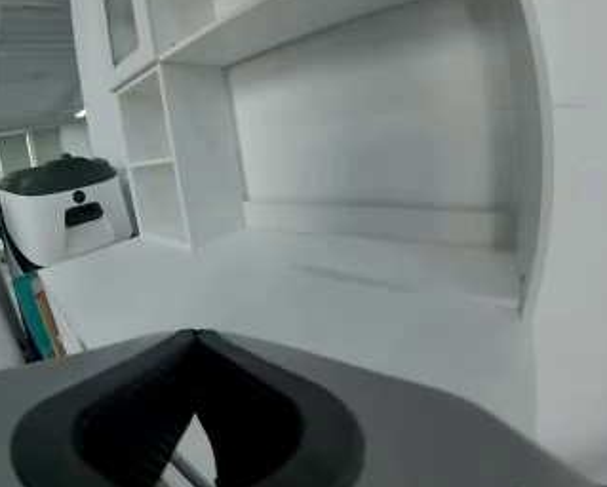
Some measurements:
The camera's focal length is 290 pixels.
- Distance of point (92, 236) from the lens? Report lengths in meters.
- approximately 0.959 meters
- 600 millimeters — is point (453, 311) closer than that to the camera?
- yep
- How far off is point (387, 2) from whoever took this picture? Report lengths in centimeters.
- approximately 47.8 centimeters
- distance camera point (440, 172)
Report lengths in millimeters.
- approximately 602 millimeters
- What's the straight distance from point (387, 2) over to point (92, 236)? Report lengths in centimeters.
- approximately 124.0 centimeters
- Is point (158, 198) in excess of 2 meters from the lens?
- nope
